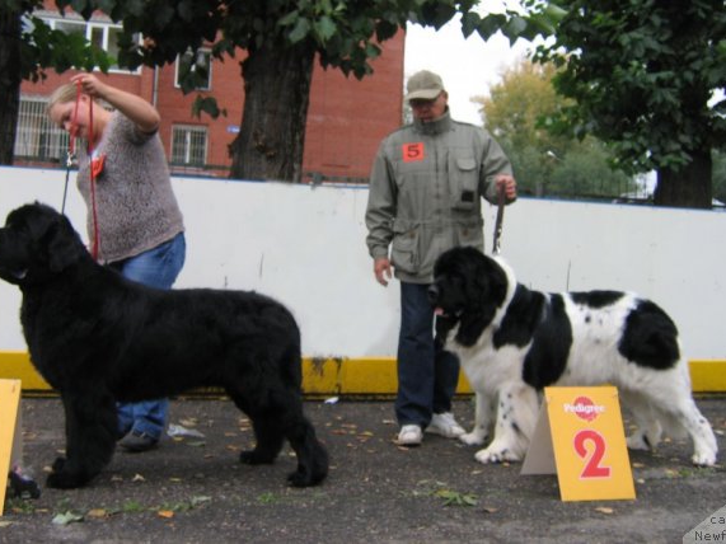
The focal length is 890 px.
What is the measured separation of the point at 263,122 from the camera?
770 centimetres

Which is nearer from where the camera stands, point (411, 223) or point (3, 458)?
point (3, 458)

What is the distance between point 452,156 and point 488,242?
6.17ft

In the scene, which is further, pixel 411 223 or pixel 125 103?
pixel 411 223

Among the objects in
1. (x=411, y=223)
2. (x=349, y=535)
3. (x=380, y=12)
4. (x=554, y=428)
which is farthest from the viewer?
(x=380, y=12)

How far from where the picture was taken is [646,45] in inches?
432

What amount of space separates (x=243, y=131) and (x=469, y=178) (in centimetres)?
282

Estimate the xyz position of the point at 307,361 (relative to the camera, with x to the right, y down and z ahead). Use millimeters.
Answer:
(-456, 729, 7270)

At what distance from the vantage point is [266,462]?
5132 millimetres

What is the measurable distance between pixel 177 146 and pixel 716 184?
65.6 ft

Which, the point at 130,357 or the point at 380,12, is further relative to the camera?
the point at 380,12

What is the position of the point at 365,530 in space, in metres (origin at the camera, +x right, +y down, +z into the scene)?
(0.01, 1.15, 3.99)

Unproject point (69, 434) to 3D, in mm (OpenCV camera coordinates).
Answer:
(-1473, 813, 4459)

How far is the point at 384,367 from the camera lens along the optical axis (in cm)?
739

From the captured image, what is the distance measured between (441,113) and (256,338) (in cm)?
209

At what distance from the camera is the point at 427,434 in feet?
20.1

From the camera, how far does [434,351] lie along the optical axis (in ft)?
19.3

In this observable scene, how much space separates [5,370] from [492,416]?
372 centimetres

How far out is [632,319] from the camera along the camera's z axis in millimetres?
5377

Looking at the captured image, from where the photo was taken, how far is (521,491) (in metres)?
4.73

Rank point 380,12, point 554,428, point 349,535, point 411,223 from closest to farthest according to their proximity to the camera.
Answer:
point 349,535 → point 554,428 → point 411,223 → point 380,12

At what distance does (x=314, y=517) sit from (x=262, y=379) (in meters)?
0.80

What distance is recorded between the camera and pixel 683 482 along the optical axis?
16.6 feet
